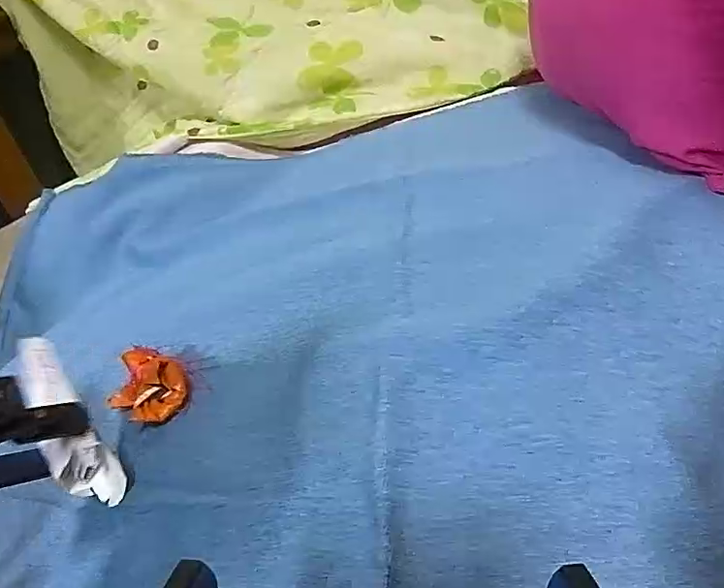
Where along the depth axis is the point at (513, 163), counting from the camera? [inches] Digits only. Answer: 18.2
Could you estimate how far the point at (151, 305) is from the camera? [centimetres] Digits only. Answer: 50.4
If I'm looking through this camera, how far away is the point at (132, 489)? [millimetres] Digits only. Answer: 302
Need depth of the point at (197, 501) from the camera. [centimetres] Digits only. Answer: 27.3
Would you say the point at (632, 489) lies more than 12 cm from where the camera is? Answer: yes
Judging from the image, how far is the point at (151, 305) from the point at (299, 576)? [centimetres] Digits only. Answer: 34.8
